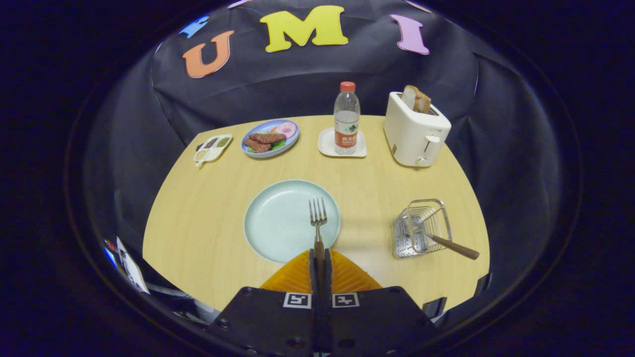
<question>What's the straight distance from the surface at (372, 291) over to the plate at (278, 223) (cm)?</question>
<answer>around 29.4 cm</answer>
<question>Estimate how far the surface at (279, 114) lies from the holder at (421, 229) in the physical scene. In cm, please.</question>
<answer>around 77.5 cm</answer>
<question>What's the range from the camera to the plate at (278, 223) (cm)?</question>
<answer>around 32.9 cm</answer>
